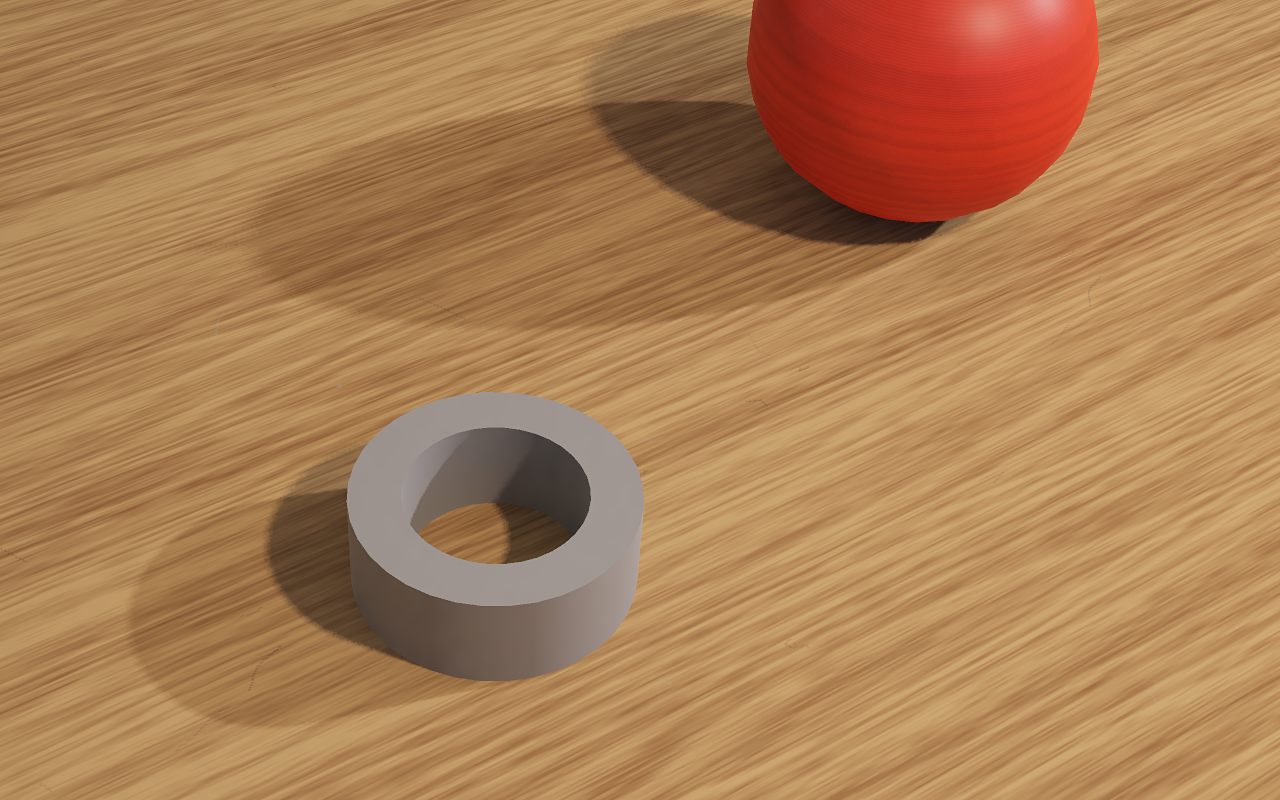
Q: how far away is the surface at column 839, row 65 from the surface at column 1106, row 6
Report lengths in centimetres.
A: 13.8 cm
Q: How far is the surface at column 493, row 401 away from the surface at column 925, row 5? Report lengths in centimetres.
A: 11.4 cm
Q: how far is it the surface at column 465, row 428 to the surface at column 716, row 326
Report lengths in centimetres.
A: 7.3 cm
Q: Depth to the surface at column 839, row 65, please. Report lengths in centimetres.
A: 39.2 cm
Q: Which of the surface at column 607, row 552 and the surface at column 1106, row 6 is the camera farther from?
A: the surface at column 1106, row 6
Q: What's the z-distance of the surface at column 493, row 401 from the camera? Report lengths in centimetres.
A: 35.7 cm
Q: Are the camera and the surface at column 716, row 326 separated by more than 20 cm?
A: yep
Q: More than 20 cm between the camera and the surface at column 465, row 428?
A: yep
